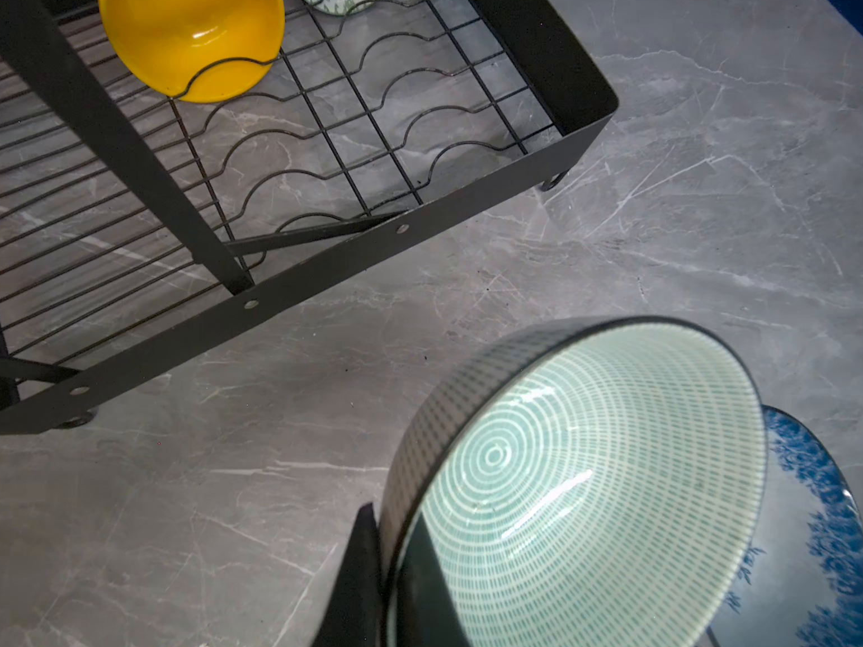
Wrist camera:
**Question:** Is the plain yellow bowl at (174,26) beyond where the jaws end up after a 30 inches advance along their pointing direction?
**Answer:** nope

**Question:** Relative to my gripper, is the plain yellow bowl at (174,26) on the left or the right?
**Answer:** left

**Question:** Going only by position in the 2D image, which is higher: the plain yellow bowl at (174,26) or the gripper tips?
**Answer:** the plain yellow bowl at (174,26)

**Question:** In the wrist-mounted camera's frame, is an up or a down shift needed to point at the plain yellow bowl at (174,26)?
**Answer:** up

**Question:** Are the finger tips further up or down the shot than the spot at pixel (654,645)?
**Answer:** up

